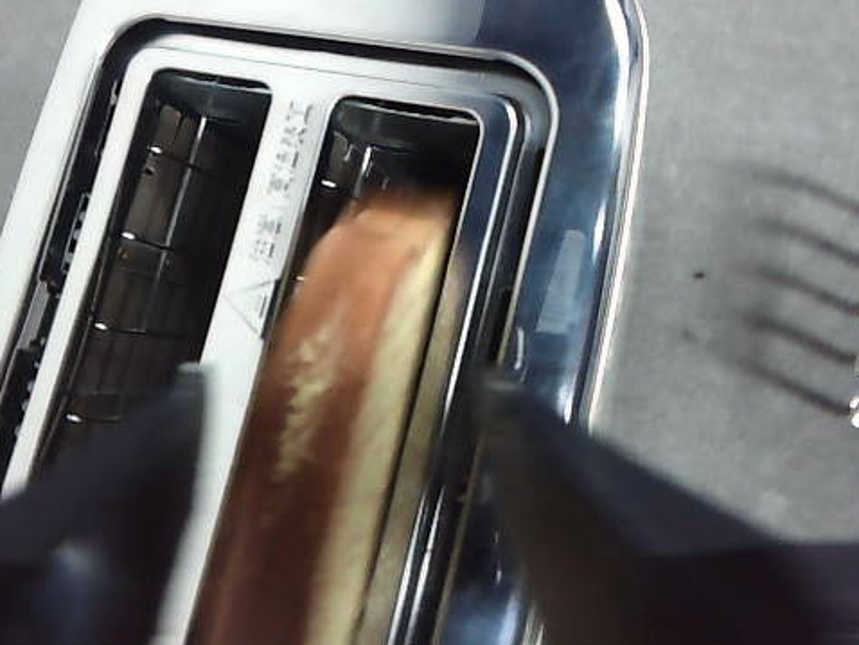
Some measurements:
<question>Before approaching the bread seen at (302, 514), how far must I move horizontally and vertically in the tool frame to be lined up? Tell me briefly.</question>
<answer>Shift 9 millimeters left and 50 millimeters down.</answer>
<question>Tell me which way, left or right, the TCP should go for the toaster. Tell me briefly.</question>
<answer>For the toaster, it's left.</answer>
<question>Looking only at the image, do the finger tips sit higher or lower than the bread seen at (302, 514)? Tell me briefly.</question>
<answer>The finger tips are higher in the image.</answer>
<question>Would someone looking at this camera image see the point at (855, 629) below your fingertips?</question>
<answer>Yes.</answer>
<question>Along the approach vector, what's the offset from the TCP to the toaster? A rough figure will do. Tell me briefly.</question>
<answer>Roughly 94 millimeters ahead of the tips.</answer>
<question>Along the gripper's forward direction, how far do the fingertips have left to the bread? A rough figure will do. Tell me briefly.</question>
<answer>That'd be 31 millimeters.</answer>
